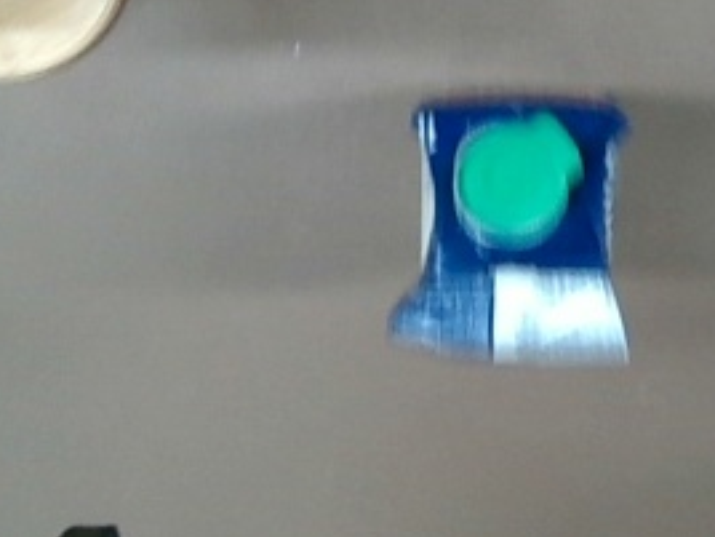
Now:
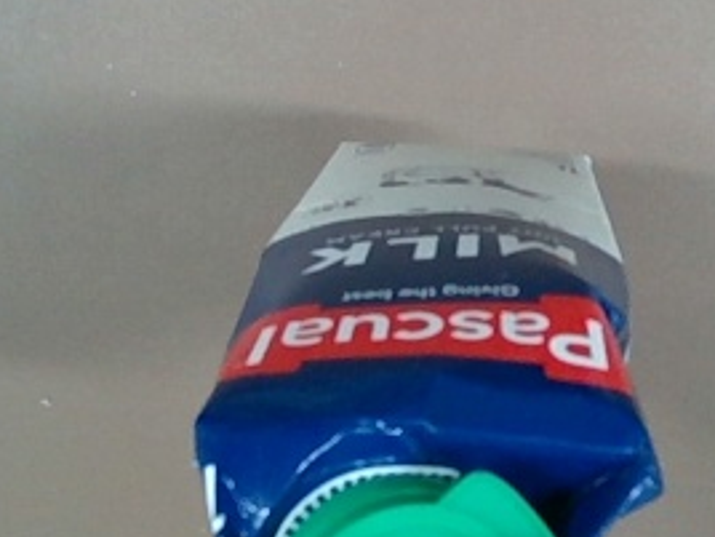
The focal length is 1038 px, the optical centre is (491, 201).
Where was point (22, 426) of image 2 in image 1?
[639, 426]
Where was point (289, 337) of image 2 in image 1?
moved
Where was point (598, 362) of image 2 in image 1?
moved
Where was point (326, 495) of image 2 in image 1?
moved
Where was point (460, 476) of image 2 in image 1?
moved
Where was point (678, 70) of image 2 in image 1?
out of view
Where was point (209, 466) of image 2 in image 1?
moved
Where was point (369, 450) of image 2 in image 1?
moved
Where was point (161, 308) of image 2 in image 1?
out of view
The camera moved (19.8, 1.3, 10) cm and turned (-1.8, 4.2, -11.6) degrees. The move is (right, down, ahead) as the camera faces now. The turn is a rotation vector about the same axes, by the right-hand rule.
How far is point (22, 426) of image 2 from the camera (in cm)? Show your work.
In image 1: (639, 426)
Lens distortion: small
Corrected for the turn = (639, 426) rotated by (1.8, -4.2, 11.6) degrees = (518, 408)
Parallax in x = 518 - 22 = 496 px
Pixels from centre = 518 - 491 = 27 px
Depth = (focal length × move right - pixels from centre × move ahead) / parallax = (1038 × 19.8 - 27 × 10) / 496 = (20552.4 - 270) / 496 = 20282.4 / 496 = 40.9 cm
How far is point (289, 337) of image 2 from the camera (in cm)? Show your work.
In image 1: it moved, so can't triangulate
Estimated depth ≈ 13.8 cm
